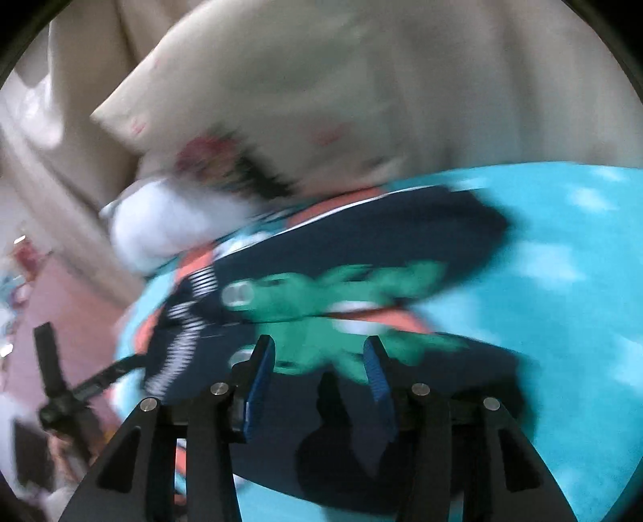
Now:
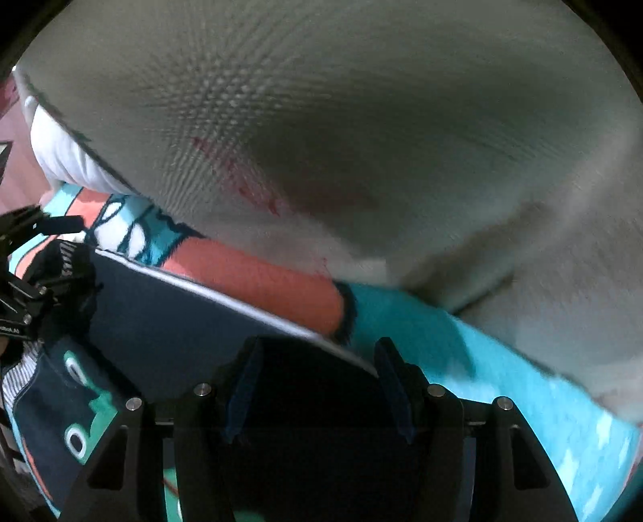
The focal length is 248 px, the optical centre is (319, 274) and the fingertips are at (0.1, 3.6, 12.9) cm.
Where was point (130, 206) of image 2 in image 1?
[243, 233]
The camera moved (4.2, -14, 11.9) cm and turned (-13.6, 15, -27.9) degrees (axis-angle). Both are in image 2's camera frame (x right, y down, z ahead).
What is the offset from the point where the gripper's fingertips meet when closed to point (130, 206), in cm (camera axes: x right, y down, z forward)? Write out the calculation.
Same point in image 1: (243, 233)
Lens distortion: too large to triangulate
Depth ~ 19.2 cm
Right of the camera ~ -19.4 cm
Down from the camera ~ -7.0 cm
Offset = (right, down, depth) - fingertips = (-19.4, -7.0, 19.2) - (0.1, 3.6, 12.9) = (-19.5, -10.6, 6.3) cm
If I closed now, would that point be between the fingertips? no
